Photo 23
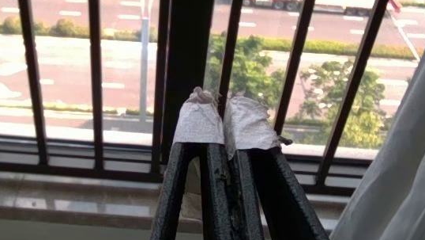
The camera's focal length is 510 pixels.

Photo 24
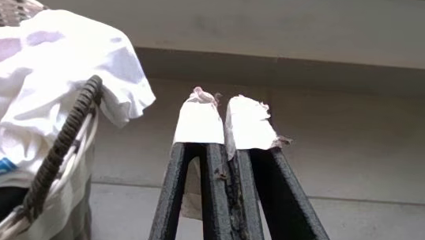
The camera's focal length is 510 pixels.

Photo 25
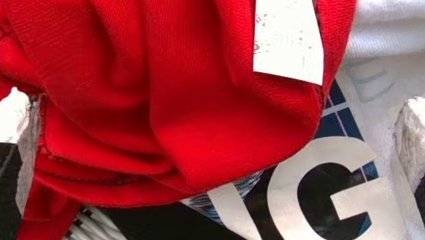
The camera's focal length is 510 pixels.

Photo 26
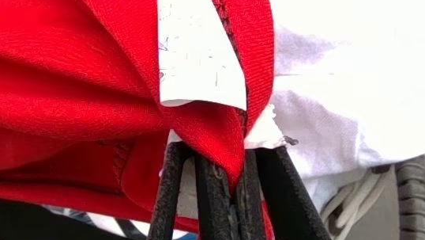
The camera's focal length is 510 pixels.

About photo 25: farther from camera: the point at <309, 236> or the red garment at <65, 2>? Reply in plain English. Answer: Looking at the point at <309, 236> and the red garment at <65, 2>, the one further back is the point at <309, 236>.
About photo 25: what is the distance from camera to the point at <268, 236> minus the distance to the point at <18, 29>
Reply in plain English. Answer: The depth of the point at <268, 236> exceeds that of the point at <18, 29> by 6.3 cm.
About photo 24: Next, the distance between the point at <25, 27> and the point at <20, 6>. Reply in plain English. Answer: Between the point at <25, 27> and the point at <20, 6>, the distance is 6.4 cm.
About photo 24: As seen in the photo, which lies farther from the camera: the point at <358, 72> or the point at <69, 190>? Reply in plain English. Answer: Comparing the point at <358, 72> with the point at <69, 190>, the object at greater depth is the point at <358, 72>.
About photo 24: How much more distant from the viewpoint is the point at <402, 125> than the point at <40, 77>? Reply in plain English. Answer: The camera's distance to the point at <402, 125> is greater than its distance to the point at <40, 77> by 46.8 cm.
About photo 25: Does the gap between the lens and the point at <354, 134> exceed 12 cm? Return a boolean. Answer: true
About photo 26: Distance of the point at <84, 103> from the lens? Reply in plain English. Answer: The estimated depth of the point at <84, 103> from the camera is 14.8 cm.
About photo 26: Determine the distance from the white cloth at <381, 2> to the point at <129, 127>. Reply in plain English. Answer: The white cloth at <381, 2> and the point at <129, 127> are 9.9 cm apart.
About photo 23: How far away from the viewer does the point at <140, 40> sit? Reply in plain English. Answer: The z-distance from the camera to the point at <140, 40> is 103.6 cm.
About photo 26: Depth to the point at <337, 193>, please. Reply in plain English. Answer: From the lens, the point at <337, 193> is about 23.9 cm away.
